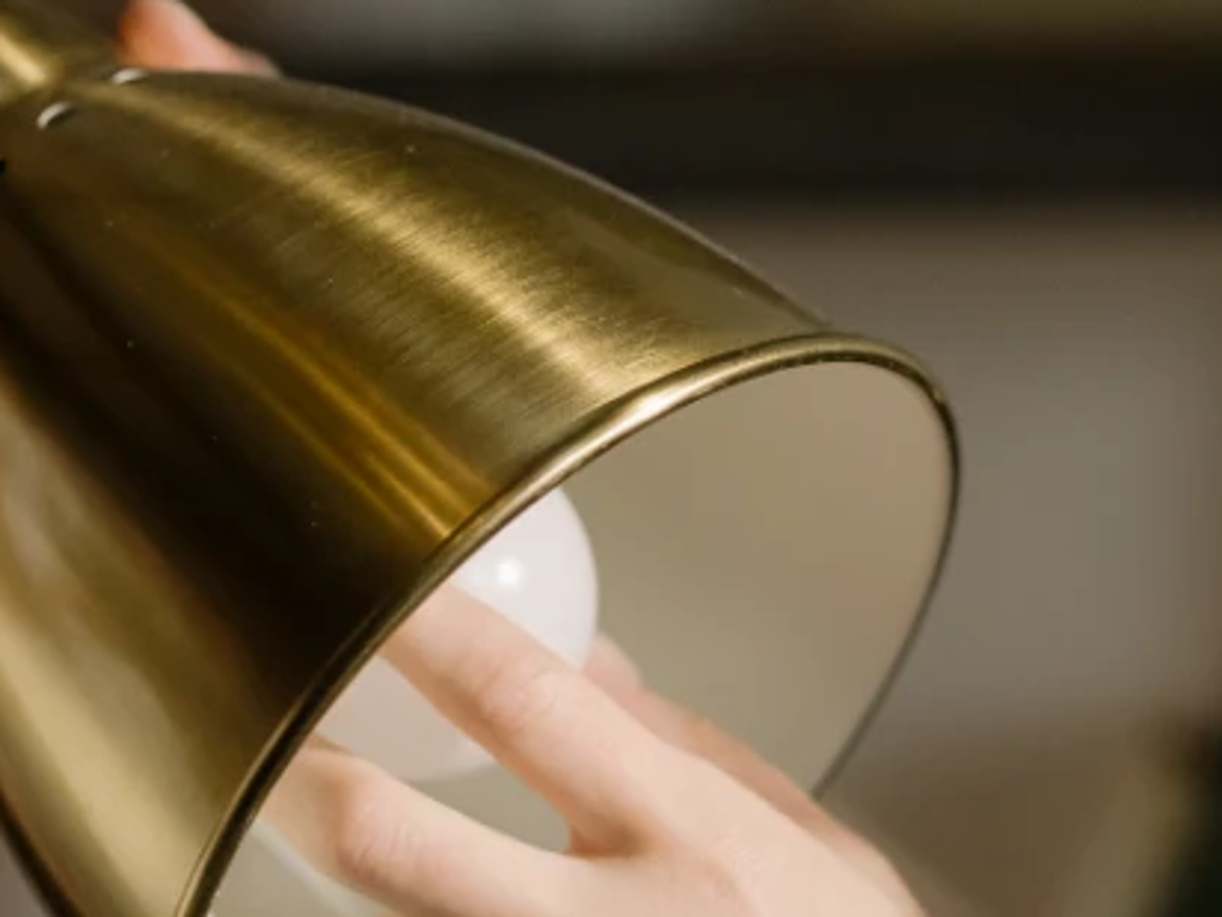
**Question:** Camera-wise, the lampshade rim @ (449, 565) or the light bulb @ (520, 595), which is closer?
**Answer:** lampshade rim

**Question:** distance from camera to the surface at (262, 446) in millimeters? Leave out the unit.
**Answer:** 336

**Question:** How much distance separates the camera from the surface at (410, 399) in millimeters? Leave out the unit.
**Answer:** 331

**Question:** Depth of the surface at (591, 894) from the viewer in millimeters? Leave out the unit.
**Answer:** 363

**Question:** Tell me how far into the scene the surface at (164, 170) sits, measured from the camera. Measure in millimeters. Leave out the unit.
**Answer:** 368

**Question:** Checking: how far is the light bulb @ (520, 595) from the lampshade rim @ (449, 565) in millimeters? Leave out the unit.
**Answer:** 75

